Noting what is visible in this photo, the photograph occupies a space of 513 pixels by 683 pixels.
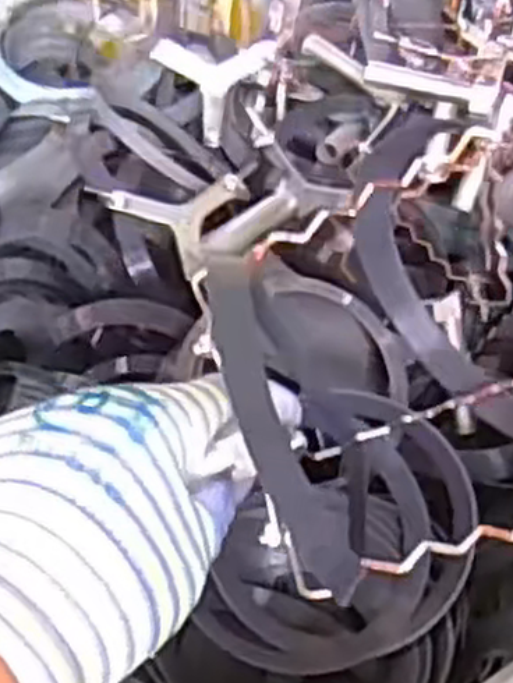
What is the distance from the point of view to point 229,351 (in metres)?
0.293

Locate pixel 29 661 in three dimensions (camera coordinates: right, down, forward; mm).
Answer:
(-61, 85, 284)

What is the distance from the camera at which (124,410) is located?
319mm

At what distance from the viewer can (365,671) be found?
447 mm

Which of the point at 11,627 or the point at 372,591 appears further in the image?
the point at 372,591

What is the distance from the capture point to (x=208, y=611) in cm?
44.3

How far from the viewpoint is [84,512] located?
11.86 inches

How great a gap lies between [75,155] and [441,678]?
0.353 meters

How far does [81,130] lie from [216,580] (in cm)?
29.0

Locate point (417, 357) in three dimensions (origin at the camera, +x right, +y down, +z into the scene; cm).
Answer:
(7.8, 0.8, 51.3)

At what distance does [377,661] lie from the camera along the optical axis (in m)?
0.448

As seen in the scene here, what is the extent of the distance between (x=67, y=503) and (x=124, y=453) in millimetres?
22

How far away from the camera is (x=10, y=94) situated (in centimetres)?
66.5

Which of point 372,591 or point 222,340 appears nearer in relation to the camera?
point 222,340

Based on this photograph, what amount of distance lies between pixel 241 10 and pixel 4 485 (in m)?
0.561

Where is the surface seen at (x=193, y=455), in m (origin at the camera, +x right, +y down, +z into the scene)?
(-0.020, 0.035, 0.331)

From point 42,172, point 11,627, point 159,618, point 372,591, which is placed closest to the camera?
point 11,627

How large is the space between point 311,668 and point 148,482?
160 mm

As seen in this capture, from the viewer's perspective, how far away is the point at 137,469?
1.021 ft

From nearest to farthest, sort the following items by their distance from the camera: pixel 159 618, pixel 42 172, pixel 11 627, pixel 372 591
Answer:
1. pixel 11 627
2. pixel 159 618
3. pixel 372 591
4. pixel 42 172

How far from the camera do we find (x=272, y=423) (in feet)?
0.956

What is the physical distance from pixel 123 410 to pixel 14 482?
1.49 inches
